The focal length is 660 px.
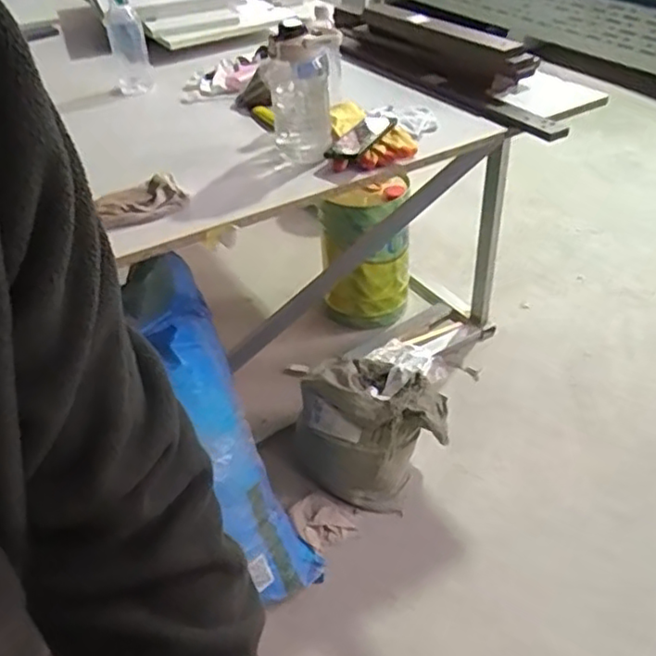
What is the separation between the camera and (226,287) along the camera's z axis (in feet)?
7.663

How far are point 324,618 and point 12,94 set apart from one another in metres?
1.360

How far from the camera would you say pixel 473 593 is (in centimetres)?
140.9

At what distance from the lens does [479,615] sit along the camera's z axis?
1371 millimetres

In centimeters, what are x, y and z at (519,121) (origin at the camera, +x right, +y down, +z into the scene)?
(37.8, -40.7, 130.4)

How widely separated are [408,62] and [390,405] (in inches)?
34.82

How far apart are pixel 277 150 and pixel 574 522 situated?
3.496 ft

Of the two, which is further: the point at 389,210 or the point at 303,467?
the point at 389,210

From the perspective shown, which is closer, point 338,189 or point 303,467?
point 338,189

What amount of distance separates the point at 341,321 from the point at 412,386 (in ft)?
2.006

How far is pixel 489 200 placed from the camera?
1976 mm

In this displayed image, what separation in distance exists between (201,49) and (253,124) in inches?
23.81

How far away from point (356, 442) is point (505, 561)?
0.420 metres

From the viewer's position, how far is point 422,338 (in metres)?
1.984

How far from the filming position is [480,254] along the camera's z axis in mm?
2071

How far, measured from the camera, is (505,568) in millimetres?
1452

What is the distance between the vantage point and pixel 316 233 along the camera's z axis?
2430 millimetres

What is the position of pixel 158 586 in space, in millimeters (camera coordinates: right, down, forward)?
(-91, 139, 355)

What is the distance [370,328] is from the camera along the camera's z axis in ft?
6.883

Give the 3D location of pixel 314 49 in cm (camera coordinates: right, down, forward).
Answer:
(-2.4, -48.9, 116.0)

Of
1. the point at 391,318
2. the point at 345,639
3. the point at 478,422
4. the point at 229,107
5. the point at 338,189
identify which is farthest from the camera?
the point at 391,318

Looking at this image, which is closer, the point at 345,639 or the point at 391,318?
the point at 345,639

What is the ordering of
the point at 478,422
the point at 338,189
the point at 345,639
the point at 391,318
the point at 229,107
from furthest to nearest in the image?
the point at 391,318
the point at 478,422
the point at 229,107
the point at 345,639
the point at 338,189
